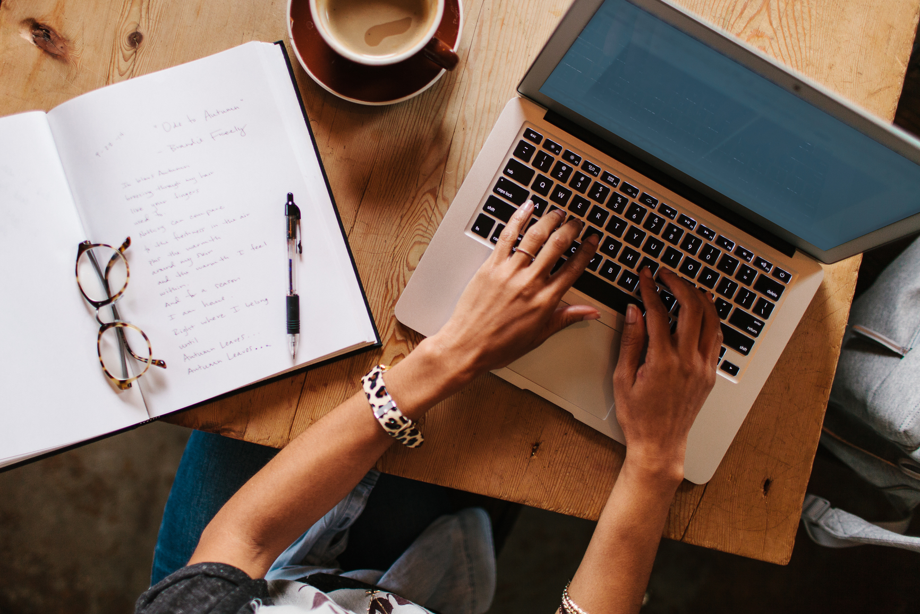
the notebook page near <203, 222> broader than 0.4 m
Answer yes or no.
no
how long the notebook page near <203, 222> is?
around 0.287 m
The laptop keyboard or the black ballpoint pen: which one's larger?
the laptop keyboard
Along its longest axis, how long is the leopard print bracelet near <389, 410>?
around 0.074 m
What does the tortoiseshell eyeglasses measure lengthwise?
around 0.128 m
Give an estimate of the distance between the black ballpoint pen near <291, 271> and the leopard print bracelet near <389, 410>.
around 0.150 m
